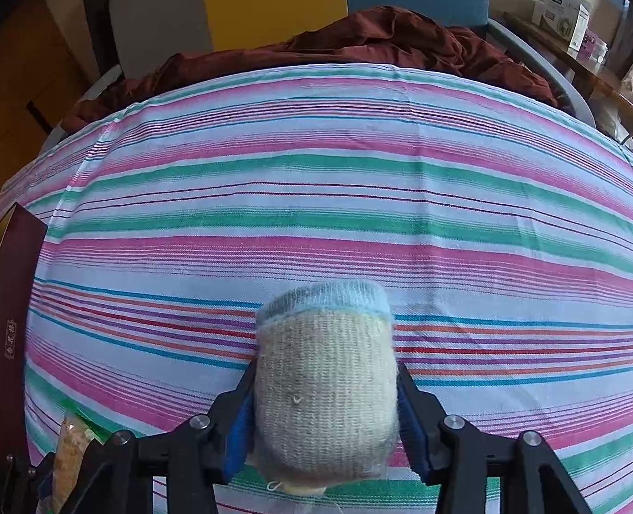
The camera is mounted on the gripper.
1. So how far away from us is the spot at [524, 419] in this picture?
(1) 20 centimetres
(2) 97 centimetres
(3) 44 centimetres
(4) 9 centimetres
(4) 9 centimetres
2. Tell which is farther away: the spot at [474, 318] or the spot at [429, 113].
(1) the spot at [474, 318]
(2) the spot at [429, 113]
(2) the spot at [429, 113]
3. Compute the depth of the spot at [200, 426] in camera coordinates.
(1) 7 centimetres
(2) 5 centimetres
(1) 7 centimetres
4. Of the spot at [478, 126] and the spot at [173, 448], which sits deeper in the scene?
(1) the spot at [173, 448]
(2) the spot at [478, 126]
(2) the spot at [478, 126]
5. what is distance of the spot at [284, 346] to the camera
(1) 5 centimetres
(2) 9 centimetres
(2) 9 centimetres
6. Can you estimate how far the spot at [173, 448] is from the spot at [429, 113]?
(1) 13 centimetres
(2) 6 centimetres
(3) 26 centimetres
(3) 26 centimetres
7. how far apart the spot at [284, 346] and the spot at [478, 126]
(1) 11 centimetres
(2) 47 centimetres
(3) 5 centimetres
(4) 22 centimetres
(4) 22 centimetres
